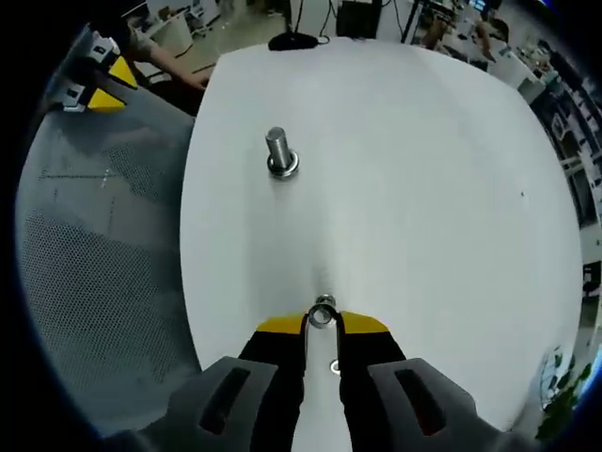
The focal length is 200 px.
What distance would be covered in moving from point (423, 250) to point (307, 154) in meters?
0.19

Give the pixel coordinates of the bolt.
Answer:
(280, 152)

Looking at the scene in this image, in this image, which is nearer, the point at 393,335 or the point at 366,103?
the point at 393,335

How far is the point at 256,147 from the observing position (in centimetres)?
24.5

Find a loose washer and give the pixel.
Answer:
(334, 367)

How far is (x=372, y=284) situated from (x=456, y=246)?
129 mm

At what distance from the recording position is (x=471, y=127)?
0.878ft

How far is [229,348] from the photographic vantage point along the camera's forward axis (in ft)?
0.60

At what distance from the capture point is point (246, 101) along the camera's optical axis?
27.1cm

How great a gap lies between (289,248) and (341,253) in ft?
0.19

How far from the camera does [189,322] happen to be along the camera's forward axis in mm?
188

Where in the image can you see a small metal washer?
(321, 316)

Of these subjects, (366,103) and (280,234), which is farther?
(366,103)

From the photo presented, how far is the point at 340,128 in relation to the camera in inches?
9.95

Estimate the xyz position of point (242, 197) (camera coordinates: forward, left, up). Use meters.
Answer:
(0.227, 0.089, 0.034)

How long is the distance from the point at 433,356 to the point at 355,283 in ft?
0.50

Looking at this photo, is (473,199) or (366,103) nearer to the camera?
(473,199)

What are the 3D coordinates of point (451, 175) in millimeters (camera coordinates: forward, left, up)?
(238, -202, 74)

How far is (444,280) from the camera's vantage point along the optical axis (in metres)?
0.20

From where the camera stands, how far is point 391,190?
0.23 m
